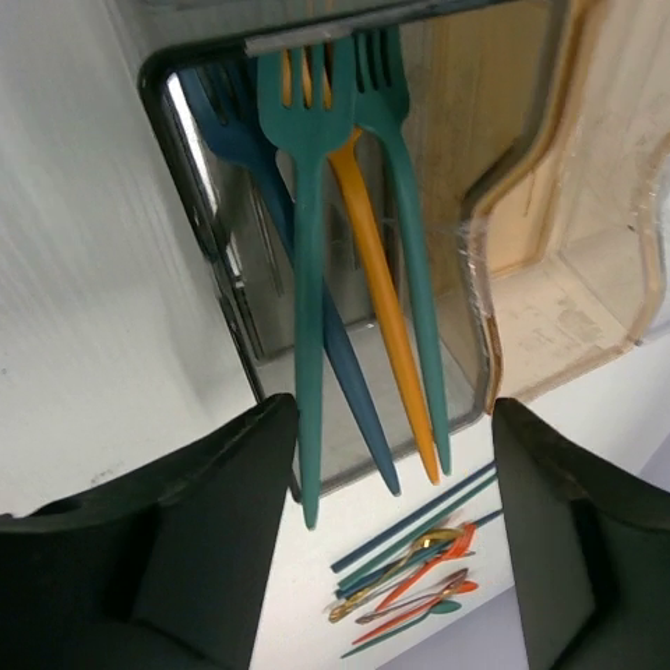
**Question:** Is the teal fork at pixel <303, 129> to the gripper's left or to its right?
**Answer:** Left, as far as I can tell.

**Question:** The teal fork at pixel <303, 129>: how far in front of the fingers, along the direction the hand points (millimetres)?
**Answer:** 44 millimetres ahead.

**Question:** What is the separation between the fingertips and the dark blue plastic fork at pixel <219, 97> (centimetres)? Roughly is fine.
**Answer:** The gap is 9 centimetres.

